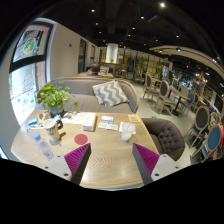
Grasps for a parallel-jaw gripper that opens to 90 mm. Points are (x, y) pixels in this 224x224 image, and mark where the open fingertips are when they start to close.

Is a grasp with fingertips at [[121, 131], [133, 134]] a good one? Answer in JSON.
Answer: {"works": true}

